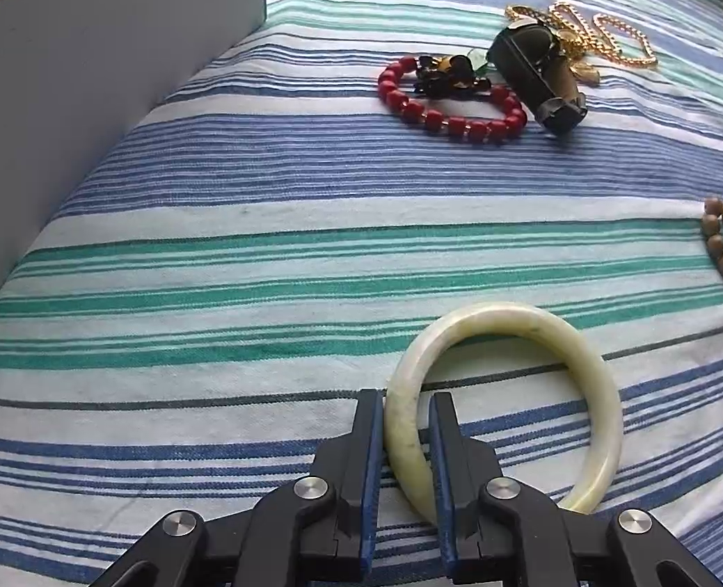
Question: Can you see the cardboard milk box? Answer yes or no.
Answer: No.

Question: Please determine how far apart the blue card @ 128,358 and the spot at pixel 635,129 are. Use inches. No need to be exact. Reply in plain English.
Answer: There isn't a blue card in this view.

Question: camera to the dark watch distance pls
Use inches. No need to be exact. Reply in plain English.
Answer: I'd say 7 in.

